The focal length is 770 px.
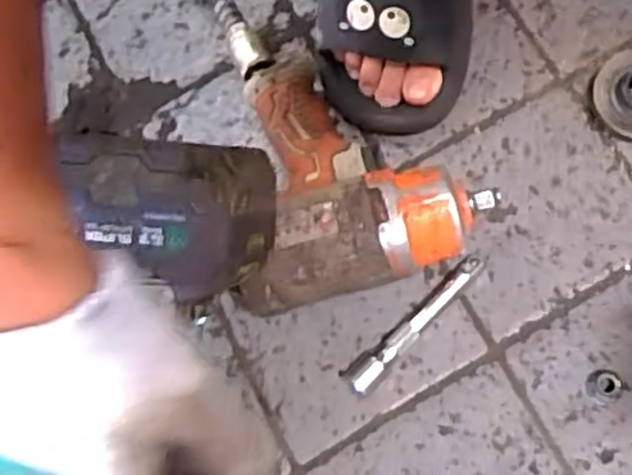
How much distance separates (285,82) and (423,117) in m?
0.10

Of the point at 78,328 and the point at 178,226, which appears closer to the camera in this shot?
the point at 78,328

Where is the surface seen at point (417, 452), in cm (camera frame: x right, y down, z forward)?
(6.9, 14.2, 51.0)

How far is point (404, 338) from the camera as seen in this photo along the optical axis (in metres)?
0.52

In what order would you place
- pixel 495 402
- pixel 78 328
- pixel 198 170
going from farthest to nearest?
pixel 495 402, pixel 198 170, pixel 78 328

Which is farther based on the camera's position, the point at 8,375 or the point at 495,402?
the point at 495,402

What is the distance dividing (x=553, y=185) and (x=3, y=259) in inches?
14.40

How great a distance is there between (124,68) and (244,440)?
0.39m

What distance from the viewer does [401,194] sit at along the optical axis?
49.5 cm

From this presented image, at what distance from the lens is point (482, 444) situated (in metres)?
0.50

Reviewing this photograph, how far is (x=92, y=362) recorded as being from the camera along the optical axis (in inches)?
12.25

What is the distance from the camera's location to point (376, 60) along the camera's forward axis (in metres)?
0.58

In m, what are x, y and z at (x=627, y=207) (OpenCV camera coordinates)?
(0.225, -0.022, 0.520)

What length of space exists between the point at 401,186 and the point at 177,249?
0.15 meters

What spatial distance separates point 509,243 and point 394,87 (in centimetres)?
14.6

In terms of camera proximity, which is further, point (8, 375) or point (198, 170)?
point (198, 170)

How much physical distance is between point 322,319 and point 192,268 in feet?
0.51

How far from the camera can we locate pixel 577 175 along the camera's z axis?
538mm

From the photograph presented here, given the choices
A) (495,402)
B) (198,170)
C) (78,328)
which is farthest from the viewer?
(495,402)

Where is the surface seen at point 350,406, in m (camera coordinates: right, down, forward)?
(0.027, 0.114, 0.534)

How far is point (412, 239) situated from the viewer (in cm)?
49.2

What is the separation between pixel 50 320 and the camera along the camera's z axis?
315mm

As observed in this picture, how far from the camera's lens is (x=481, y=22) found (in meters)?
0.60
